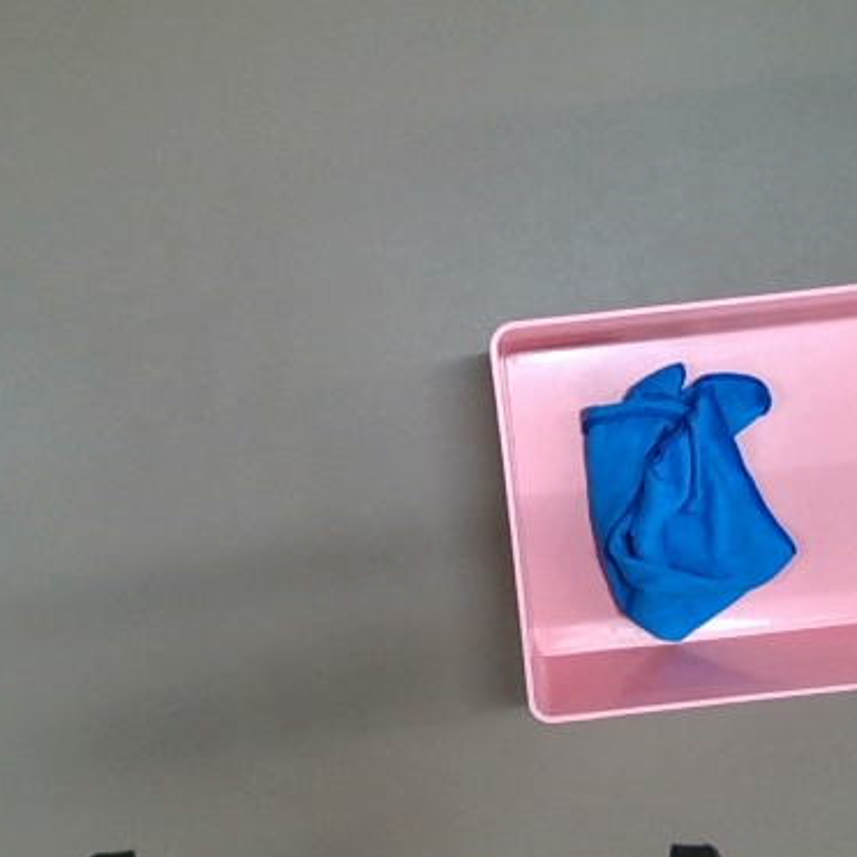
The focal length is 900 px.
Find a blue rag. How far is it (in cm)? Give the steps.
Pixel: (687, 534)
Edges: (665, 369), (708, 619)
Size in the image = √((708 - 665)² + (619 - 369)²) = 254 px
Actual size ≈ 17.3 cm
Distance from the camera = focal length × actual size / size in the image = 900 × 17.3 / 254 = 61.3 cm
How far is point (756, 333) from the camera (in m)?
0.602
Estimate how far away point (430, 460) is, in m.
0.622
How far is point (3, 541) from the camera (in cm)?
63.8
